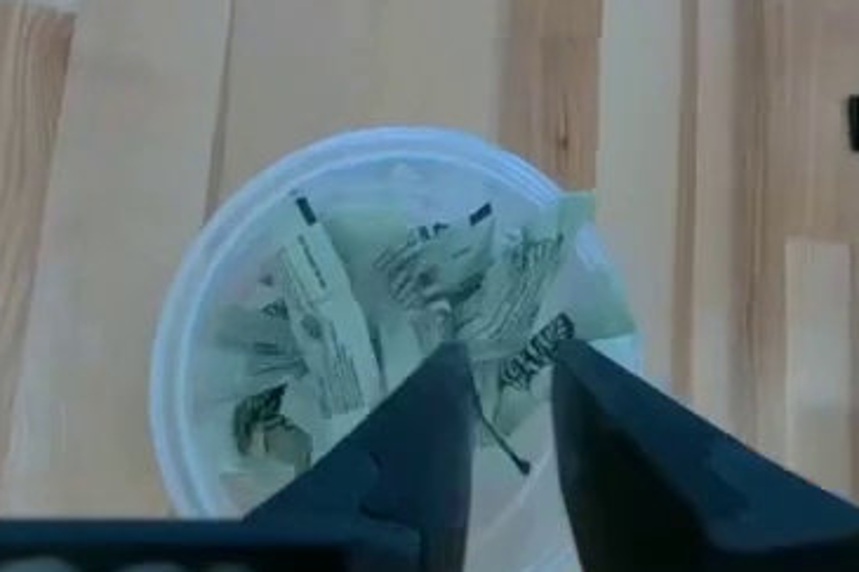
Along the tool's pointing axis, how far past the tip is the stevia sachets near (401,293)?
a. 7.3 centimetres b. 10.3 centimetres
a. 7.3 centimetres

